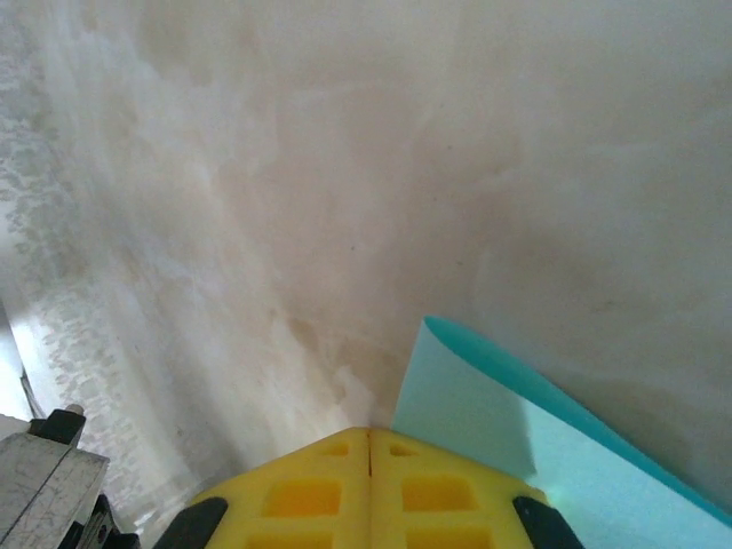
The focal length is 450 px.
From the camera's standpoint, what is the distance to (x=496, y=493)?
2.53 inches

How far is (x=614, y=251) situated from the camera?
0.052m

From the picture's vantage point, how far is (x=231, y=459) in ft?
0.498

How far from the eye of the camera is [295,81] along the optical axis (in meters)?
0.079

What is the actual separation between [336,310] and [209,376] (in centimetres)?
7.4

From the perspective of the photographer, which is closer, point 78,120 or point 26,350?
point 78,120

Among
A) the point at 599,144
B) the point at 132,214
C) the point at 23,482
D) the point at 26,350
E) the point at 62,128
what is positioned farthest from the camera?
the point at 26,350

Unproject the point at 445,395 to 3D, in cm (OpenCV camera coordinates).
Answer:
(1.3, 1.9, 7.4)

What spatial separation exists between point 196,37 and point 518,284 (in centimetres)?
8.4

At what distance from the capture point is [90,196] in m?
0.172

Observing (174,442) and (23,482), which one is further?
(174,442)

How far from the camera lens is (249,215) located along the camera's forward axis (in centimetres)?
10.1

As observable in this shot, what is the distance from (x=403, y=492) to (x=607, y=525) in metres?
0.029

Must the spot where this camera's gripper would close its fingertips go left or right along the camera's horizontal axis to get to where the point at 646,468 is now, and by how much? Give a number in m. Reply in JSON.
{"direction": "right", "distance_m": 0.034}

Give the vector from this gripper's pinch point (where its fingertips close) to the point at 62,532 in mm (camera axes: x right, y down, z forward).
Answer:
(-69, 21, 6)

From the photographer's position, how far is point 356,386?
9.3 cm

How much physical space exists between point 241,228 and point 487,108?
0.216ft

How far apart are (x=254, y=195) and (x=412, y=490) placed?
66 mm

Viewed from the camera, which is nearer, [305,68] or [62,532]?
[305,68]

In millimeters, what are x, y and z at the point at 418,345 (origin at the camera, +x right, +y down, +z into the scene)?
(9, 11, 76)

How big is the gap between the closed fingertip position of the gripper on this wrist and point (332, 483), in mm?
24

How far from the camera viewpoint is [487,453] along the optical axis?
0.072m

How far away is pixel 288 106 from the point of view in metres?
0.082

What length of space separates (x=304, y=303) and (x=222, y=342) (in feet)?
0.148

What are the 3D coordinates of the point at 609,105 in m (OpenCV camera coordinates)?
(0.026, -0.019, 0.048)

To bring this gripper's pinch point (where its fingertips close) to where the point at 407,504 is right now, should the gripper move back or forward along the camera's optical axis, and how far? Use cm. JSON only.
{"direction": "back", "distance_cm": 2.2}

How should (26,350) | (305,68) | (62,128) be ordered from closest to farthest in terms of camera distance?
(305,68) → (62,128) → (26,350)
